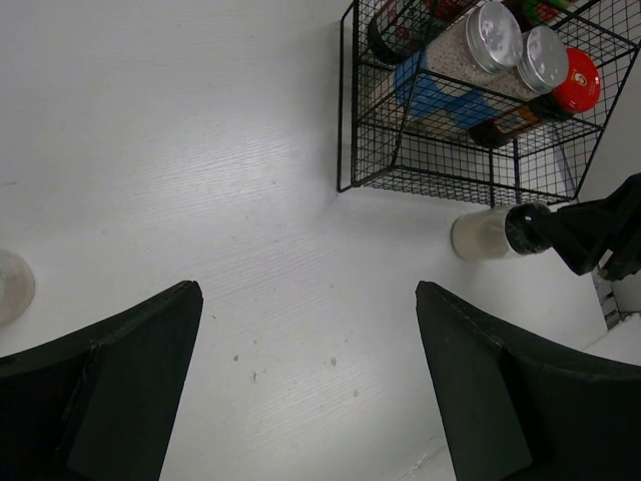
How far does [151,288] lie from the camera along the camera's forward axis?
36.9 cm

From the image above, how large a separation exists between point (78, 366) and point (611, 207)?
38.3 centimetres

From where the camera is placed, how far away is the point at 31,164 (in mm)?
340

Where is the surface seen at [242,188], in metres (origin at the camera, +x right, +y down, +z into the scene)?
(-0.085, -0.060, 0.413)

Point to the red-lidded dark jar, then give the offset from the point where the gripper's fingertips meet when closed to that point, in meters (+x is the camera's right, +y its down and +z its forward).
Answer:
(579,68), offset (0.258, -0.191, 0.232)

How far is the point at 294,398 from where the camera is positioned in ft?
1.356

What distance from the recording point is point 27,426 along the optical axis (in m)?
0.062

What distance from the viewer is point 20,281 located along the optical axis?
304 mm

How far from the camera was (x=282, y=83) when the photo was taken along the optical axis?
0.444 metres

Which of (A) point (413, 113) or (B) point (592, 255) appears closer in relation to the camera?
(B) point (592, 255)

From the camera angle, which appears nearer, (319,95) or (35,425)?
(35,425)

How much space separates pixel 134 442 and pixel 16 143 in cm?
35.3

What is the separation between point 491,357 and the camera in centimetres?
8.3

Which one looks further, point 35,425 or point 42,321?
point 42,321

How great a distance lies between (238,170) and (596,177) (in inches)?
23.41

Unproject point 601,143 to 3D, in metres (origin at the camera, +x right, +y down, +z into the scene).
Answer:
(0.452, -0.166, 0.630)

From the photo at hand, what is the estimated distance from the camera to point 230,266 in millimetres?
401

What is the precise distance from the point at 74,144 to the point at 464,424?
1.285ft
